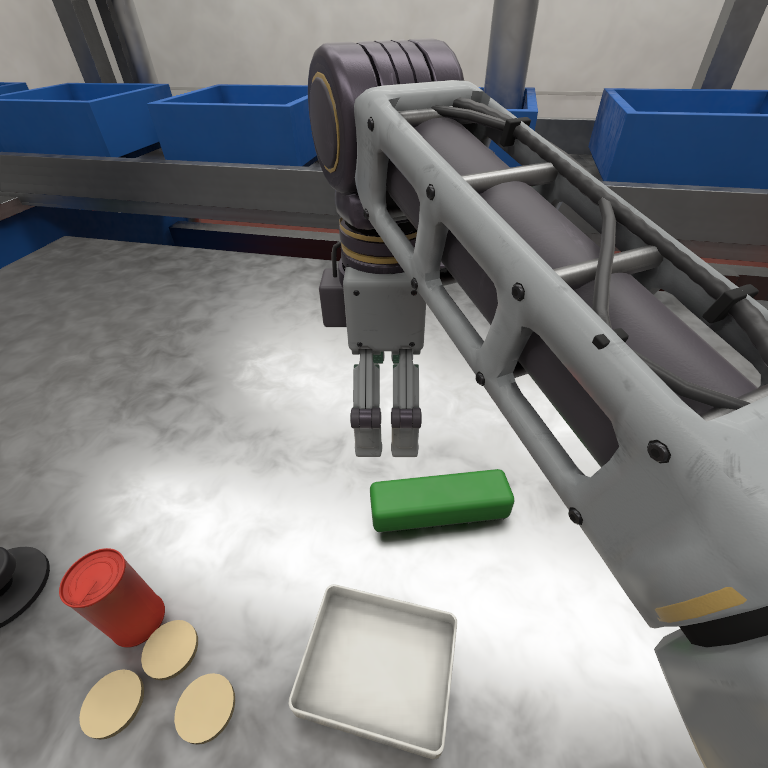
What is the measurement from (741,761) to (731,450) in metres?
0.069

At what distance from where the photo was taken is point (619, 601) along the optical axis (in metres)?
0.529

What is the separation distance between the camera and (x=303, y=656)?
18.29 inches

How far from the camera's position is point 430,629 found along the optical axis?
19.94 inches

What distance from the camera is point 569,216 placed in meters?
1.201

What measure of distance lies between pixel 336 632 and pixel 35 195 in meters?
1.947

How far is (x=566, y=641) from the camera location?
19.56 inches

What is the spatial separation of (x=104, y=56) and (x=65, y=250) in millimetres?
1393

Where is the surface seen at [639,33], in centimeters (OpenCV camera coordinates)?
(174.2, -238.9, 289.9)

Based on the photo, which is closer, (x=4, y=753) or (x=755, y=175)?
(x=4, y=753)

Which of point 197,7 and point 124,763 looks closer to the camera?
point 124,763

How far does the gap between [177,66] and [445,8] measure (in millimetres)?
2342

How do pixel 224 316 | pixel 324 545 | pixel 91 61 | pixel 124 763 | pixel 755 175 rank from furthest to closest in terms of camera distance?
pixel 91 61 > pixel 755 175 > pixel 224 316 > pixel 324 545 > pixel 124 763

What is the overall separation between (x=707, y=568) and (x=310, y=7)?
4317 millimetres

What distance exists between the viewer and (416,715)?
0.445m

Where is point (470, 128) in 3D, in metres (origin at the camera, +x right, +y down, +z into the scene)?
(0.044, -0.130, 0.216)

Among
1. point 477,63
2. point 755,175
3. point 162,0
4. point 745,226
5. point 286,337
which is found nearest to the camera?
point 286,337

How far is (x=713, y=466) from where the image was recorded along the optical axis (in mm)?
94

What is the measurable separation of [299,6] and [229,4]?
585mm

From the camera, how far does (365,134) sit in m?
0.203

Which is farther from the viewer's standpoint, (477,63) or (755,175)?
(477,63)

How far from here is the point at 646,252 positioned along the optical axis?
0.473 feet

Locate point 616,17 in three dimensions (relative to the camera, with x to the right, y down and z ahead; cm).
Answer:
(157.2, -247.8, 287.5)
